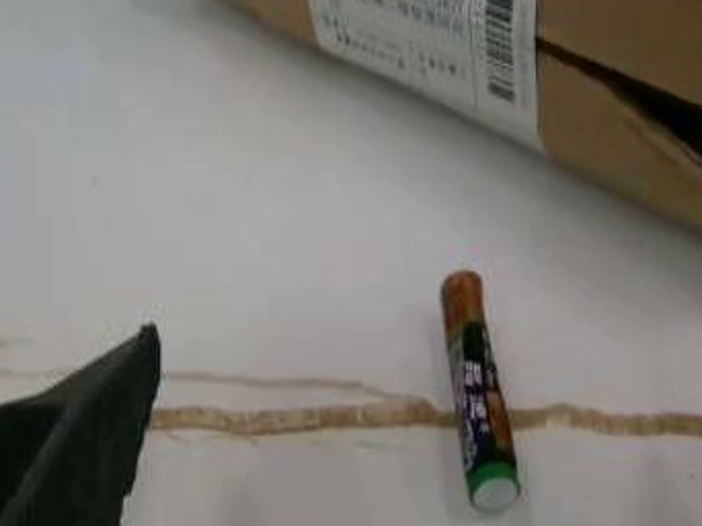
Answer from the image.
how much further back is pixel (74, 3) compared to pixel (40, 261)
8.0 cm
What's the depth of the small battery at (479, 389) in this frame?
13.3 cm
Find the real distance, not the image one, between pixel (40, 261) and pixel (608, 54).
14.7 cm
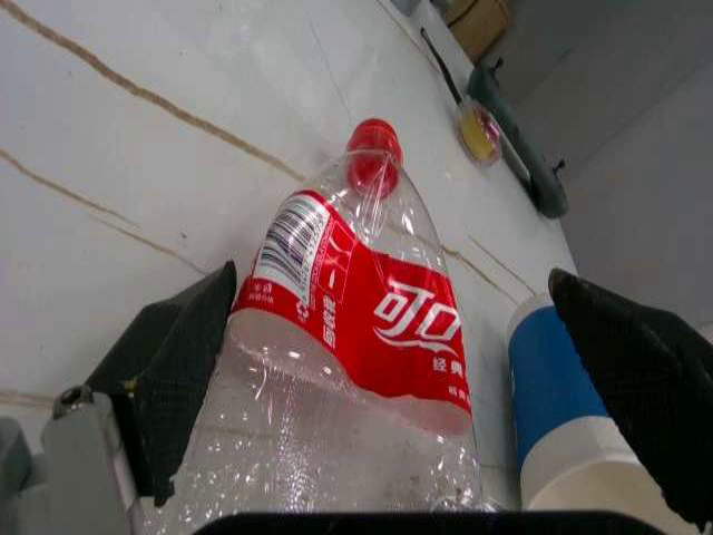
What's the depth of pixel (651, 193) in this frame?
76.5 cm
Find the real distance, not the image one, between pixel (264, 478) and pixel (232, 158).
10.3 cm
